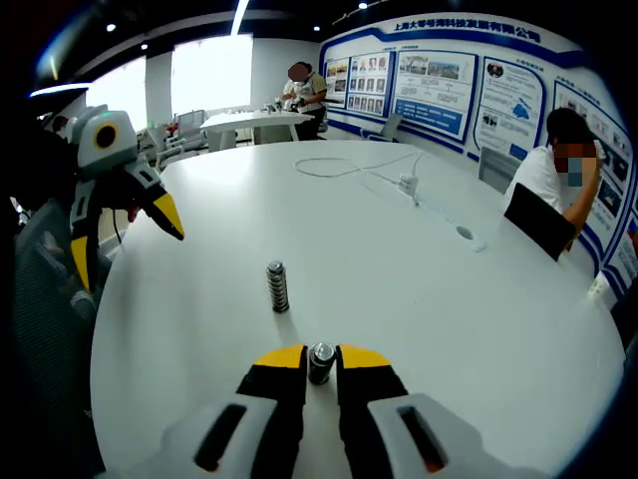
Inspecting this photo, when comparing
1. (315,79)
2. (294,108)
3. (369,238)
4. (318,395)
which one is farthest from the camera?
(294,108)

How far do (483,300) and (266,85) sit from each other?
4.832m

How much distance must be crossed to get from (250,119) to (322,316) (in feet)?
7.159

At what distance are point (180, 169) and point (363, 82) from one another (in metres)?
3.325

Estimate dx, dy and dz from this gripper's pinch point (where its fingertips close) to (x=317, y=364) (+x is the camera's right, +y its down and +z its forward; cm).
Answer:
(-0.7, 0.7, -1.7)

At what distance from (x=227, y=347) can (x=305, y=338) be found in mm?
70

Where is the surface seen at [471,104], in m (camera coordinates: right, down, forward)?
(1.464, -1.407, 1.310)

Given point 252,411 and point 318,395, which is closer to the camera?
point 252,411

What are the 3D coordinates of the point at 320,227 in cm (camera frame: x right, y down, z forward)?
(-0.3, -2.9, 30.4)

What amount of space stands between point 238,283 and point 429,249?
0.853 ft

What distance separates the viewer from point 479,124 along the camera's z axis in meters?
1.331

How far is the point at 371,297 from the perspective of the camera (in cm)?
21.1

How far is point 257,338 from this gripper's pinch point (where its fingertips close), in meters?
0.075

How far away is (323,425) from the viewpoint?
0.112m

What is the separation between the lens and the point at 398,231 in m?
0.312

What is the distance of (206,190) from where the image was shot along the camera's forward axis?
0.389 metres

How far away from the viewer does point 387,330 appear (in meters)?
0.181

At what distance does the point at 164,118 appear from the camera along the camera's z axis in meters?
2.770

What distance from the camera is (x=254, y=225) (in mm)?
297

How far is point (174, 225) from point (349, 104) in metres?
3.875

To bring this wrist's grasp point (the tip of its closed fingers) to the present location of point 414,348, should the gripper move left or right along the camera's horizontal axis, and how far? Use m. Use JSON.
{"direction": "right", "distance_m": 0.081}

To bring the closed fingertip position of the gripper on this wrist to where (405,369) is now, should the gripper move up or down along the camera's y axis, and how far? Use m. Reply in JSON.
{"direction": "down", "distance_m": 0.044}

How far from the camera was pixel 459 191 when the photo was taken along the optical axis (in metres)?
0.513

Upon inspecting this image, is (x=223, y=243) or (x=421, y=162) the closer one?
(x=223, y=243)

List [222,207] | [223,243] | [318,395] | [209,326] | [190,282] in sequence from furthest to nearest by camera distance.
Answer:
[222,207] → [223,243] → [190,282] → [209,326] → [318,395]

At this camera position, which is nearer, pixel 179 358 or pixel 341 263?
pixel 179 358

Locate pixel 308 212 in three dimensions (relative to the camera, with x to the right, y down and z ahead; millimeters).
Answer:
(-23, -56, 335)
